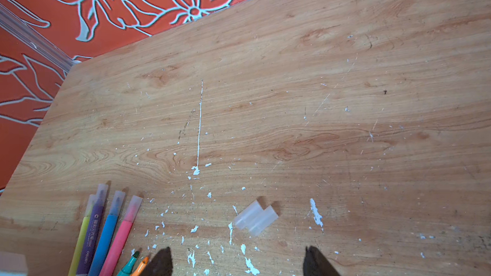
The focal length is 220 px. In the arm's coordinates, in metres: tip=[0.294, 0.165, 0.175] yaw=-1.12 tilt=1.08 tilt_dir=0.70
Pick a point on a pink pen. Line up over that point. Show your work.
Pink pen: pixel (117, 245)
Going straight down, the gripper lands at: (302, 268)
Error right in the image ≈ -0.252 m
Error up in the image ≈ 0.032 m
Image right, in the arm's axes = (cos(yaw), sin(yaw)) = (cos(-1.12), sin(-1.12)) = (0.436, -0.900)
Image up, in the arm's axes = (-sin(yaw), cos(yaw)) = (0.900, 0.436)
Move = error right × image right + error up × image up = -0.252 × (0.436, -0.900) + 0.032 × (0.900, 0.436) = (-0.081, 0.241) m
New position = tip + move = (0.294, 0.165) + (-0.081, 0.241) = (0.213, 0.406) m
Distance to move = √((-0.081)² + 0.241²) = 0.254 m
Already lined up (within 0.02 m)? 0.254 ≥ 0.02, so no
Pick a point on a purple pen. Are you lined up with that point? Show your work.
Purple pen: pixel (88, 253)
Going straight down, the gripper lands at: (302, 268)
Error right in the image ≈ -0.310 m
Error up in the image ≈ 0.026 m
Image right, in the arm's axes = (cos(yaw), sin(yaw)) = (cos(-1.12), sin(-1.12)) = (0.436, -0.900)
Image up, in the arm's axes = (-sin(yaw), cos(yaw)) = (0.900, 0.436)
Move = error right × image right + error up × image up = -0.310 × (0.436, -0.900) + 0.026 × (0.900, 0.436) = (-0.112, 0.290) m
New position = tip + move = (0.294, 0.165) + (-0.112, 0.290) = (0.182, 0.455) m
Distance to move = √((-0.112)² + 0.290²) = 0.311 m
Lined up (within 0.02 m)? 0.311 ≥ 0.02, so no
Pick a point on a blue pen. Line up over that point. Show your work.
Blue pen: pixel (120, 195)
Going straight down, the gripper lands at: (302, 268)
Error right in the image ≈ -0.273 m
Error up in the image ≈ 0.102 m
Image right, in the arm's axes = (cos(yaw), sin(yaw)) = (cos(-1.12), sin(-1.12)) = (0.436, -0.900)
Image up, in the arm's axes = (-sin(yaw), cos(yaw)) = (0.900, 0.436)
Move = error right × image right + error up × image up = -0.273 × (0.436, -0.900) + 0.102 × (0.900, 0.436) = (-0.027, 0.290) m
New position = tip + move = (0.294, 0.165) + (-0.027, 0.290) = (0.267, 0.455) m
Distance to move = √((-0.027)² + 0.290²) = 0.291 m
Already lined up (within 0.02 m)? 0.291 ≥ 0.02, so no
